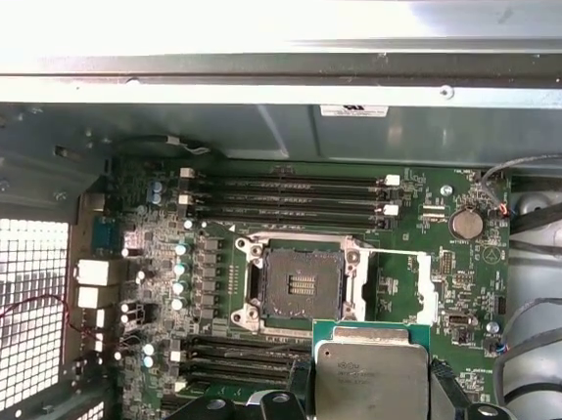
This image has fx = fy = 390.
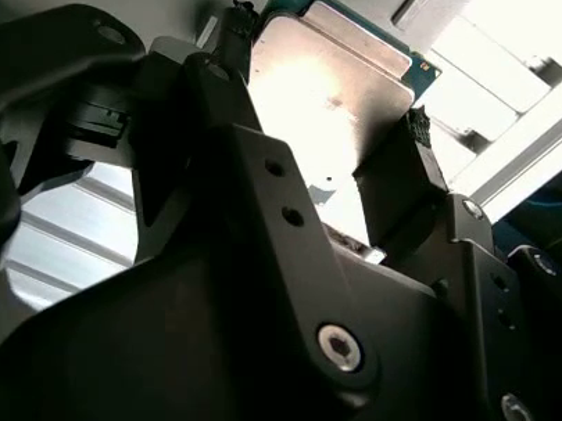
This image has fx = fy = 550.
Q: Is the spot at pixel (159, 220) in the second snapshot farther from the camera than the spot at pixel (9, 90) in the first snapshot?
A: no
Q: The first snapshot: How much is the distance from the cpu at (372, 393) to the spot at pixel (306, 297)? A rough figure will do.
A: 136 millimeters
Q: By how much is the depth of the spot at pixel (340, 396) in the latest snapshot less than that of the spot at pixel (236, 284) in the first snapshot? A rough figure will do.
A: 224 millimeters
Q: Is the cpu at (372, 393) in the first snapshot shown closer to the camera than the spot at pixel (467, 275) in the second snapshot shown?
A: no
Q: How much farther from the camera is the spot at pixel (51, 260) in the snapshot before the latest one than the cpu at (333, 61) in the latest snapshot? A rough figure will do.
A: 106 millimeters
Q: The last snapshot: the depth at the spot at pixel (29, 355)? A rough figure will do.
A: 59 millimeters
